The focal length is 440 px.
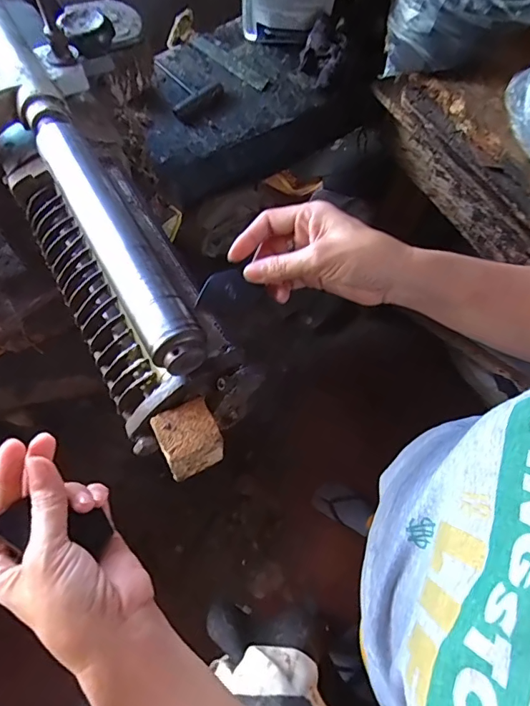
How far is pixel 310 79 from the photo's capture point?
2.562 feet

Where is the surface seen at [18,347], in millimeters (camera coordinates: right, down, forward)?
(-340, -9, 644)

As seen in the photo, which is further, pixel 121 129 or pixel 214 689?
pixel 121 129

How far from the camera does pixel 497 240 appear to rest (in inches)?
29.63

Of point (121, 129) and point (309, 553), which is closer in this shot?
point (121, 129)

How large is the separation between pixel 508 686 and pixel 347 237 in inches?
10.59

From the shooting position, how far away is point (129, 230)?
1.123ft

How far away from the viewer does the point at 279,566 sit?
1.184 metres

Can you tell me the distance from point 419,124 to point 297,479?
3.179ft

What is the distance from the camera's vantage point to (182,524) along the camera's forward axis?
1236mm

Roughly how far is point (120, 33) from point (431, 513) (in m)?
0.669

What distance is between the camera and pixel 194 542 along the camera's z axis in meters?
1.228

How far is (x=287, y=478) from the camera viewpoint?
1.308 meters

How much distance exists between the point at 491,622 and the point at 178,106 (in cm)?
81.0

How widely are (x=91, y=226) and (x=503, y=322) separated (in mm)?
333

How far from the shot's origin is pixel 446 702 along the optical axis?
215 millimetres

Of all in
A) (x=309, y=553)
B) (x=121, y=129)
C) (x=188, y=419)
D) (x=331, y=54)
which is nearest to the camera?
(x=188, y=419)

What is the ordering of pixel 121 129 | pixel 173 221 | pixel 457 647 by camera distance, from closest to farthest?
pixel 457 647
pixel 121 129
pixel 173 221

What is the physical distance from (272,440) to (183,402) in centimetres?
105.1

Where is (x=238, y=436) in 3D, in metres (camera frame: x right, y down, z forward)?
(-0.073, 0.245, 1.316)

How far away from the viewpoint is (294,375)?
1412mm

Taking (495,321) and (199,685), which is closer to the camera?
(199,685)

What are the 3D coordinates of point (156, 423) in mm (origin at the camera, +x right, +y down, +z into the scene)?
(-77, 50, 325)
